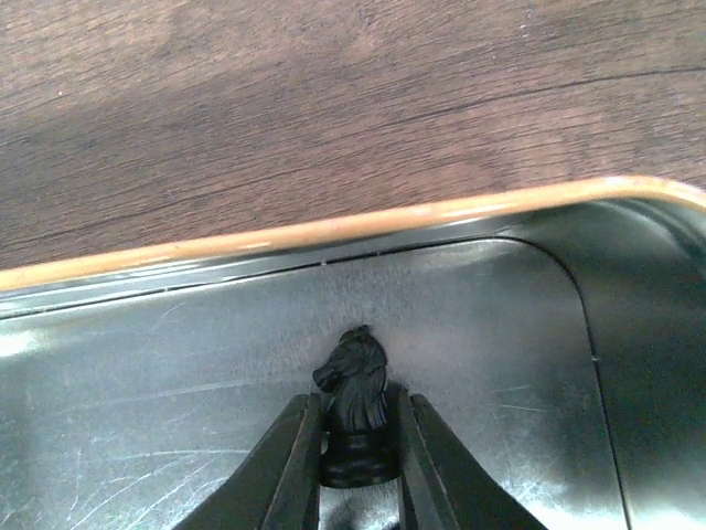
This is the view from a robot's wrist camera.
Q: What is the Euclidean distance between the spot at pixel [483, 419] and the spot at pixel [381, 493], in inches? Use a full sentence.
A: The segment joining the spot at pixel [483, 419] and the spot at pixel [381, 493] has a length of 1 in.
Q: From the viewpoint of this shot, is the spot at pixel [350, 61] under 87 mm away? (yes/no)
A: No
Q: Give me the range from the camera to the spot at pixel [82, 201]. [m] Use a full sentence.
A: The depth of the spot at pixel [82, 201] is 0.11 m.
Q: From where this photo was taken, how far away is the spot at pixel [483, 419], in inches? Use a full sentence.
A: The depth of the spot at pixel [483, 419] is 4 in.
